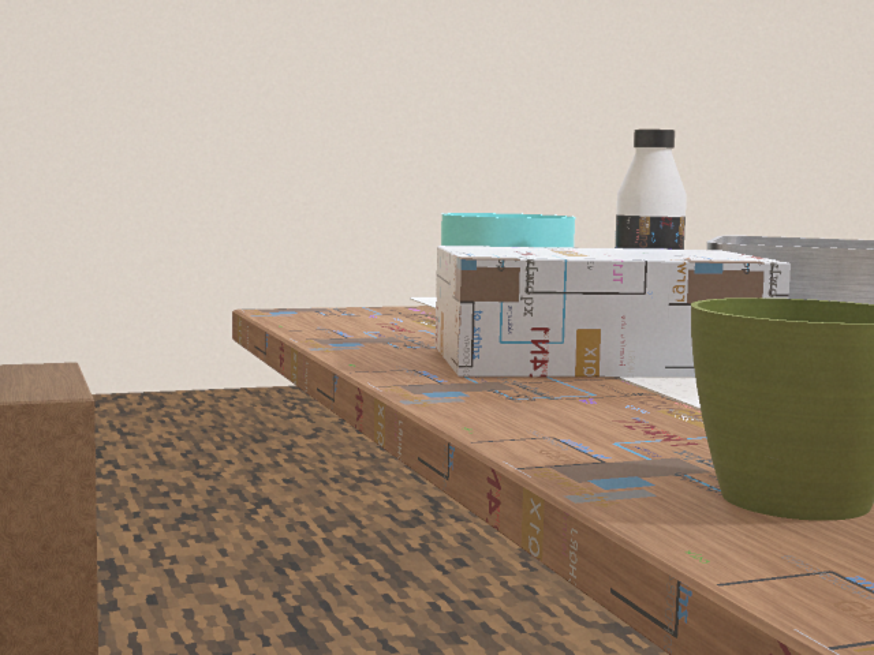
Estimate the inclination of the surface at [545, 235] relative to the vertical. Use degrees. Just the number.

1

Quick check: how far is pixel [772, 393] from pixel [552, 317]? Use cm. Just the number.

29.5

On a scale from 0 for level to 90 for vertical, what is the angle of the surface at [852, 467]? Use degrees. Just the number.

74

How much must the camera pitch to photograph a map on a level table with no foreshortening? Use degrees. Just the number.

83

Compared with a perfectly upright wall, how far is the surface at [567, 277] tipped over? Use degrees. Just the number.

0

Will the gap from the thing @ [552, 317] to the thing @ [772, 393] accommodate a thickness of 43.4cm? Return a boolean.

false

